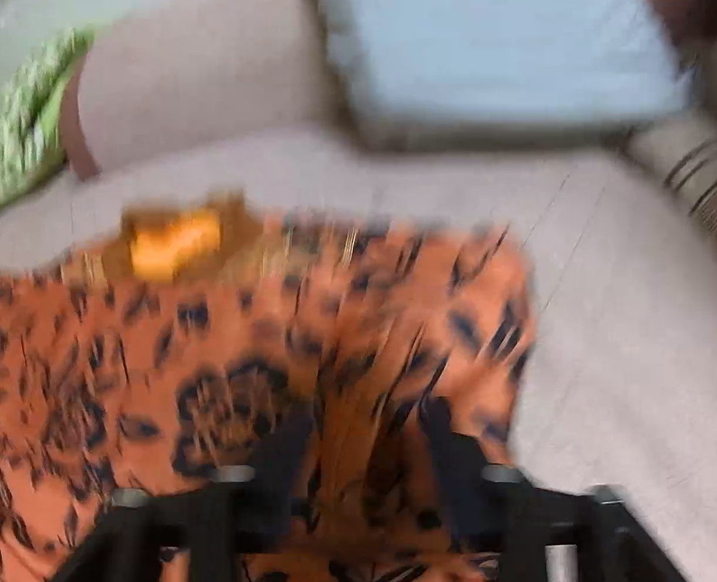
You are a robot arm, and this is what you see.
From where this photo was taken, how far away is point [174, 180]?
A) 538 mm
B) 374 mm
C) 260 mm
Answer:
B) 374 mm
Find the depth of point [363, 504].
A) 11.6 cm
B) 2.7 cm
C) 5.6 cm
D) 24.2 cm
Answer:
A) 11.6 cm
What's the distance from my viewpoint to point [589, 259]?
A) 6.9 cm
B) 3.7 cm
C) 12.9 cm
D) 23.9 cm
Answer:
D) 23.9 cm
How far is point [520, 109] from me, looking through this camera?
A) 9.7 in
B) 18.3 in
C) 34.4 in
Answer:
A) 9.7 in
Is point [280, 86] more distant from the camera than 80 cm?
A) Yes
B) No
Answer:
B) No
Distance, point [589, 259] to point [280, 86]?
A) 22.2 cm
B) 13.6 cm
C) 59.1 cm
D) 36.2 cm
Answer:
D) 36.2 cm
